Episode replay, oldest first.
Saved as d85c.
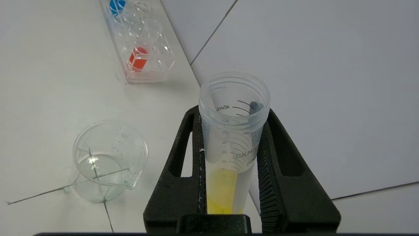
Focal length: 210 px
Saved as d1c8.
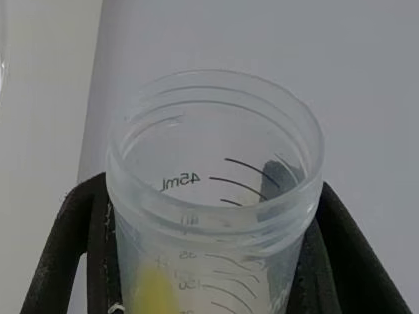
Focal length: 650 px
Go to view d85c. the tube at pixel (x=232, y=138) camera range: 9.9 centimetres
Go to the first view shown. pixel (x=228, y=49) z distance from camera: 45.6 centimetres
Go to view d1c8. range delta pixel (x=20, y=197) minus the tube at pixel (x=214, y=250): 23.3 centimetres
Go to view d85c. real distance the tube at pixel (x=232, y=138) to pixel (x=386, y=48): 28.4 centimetres
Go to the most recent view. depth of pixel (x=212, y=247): 9.6 centimetres
